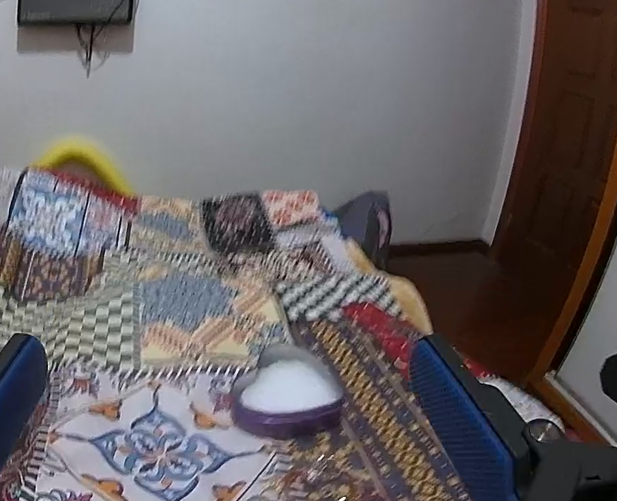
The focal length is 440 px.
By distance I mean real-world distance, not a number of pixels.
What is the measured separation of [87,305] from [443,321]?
5.128 ft

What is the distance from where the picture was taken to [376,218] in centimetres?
165.9

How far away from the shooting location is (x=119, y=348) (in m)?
0.417

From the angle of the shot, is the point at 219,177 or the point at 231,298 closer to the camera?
the point at 231,298

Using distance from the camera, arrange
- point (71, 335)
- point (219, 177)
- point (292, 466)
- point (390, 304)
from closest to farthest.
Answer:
point (292, 466), point (71, 335), point (390, 304), point (219, 177)

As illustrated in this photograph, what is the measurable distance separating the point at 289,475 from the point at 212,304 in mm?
239

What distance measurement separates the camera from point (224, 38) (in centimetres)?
137.8

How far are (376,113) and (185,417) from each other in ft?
5.299

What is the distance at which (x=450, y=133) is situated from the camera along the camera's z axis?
6.416 feet

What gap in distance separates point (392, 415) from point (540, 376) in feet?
3.820

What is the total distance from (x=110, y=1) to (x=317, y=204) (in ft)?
3.095

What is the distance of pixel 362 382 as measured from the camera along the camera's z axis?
434mm

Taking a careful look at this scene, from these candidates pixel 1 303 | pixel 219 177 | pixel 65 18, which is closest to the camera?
pixel 1 303

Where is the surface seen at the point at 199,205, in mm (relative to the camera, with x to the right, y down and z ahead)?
(-248, -103, 970)

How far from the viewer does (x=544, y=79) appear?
1.818 meters

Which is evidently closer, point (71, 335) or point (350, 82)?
point (71, 335)

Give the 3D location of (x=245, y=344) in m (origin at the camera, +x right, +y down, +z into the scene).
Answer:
(-0.068, 0.104, 0.468)

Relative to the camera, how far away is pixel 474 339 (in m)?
1.668

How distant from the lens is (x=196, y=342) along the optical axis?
44.5cm

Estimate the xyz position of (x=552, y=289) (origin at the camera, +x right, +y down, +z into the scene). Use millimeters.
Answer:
(1188, 208, 1855)

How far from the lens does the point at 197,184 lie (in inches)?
62.48

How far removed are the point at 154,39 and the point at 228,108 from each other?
37.2cm
